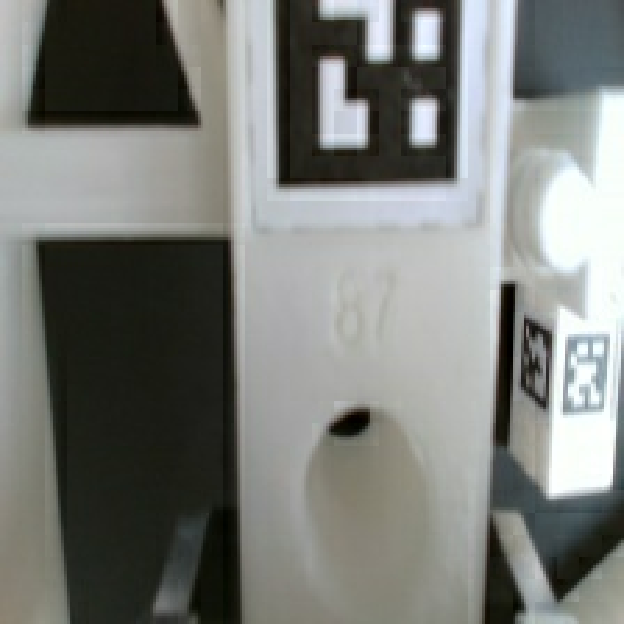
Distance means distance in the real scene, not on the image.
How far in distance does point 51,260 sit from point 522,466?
0.210 meters

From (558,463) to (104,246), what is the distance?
195 millimetres

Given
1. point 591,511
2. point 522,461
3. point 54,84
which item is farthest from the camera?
point 591,511

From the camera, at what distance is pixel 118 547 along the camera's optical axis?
0.202m

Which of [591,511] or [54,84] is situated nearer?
[54,84]

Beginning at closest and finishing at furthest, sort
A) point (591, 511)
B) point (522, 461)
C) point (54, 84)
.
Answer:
1. point (54, 84)
2. point (522, 461)
3. point (591, 511)

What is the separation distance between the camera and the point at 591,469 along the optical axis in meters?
0.181

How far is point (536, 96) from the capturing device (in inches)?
7.81

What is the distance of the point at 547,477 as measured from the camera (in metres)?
0.182

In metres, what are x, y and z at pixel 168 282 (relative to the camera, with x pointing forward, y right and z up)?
(0.192, -0.065, 0.006)

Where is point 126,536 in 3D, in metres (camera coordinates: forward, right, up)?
(0.202, -0.087, -0.059)

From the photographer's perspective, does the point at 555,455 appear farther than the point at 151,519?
No

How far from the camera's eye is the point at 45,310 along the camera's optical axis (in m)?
0.188

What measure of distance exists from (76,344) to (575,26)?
233mm

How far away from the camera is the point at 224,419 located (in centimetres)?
20.1

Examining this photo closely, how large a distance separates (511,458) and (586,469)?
0.037m

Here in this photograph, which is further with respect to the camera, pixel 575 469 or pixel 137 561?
pixel 137 561

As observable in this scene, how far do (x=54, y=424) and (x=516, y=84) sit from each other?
0.724 ft

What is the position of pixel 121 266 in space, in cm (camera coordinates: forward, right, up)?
(18.8, -8.3, 1.0)

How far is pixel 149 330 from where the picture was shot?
0.634 ft

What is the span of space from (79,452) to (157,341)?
4.5 centimetres

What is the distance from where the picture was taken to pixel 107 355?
0.192 meters

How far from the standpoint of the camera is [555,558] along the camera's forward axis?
0.724 ft
